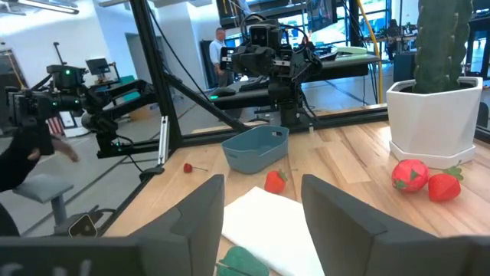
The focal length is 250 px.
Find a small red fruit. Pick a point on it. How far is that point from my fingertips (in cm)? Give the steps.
Where the fingertips would meet: at (267, 181), depth ≈ 10.9 cm
Small red fruit: at (410, 171), depth ≈ 37.0 cm
Ahead = object depth − fingertip depth = 37.0 − 10.9 = 26.1 cm
Right of the fingertips ≈ 24.0 cm
Down from the fingertips ≈ 2.9 cm
Straight-line distance = √(ahead² + right² + down²) = √(26.1² + 24.0² + 2.9²) = 35.6 cm
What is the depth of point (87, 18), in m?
4.24
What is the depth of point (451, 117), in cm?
39.9
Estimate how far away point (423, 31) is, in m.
0.42
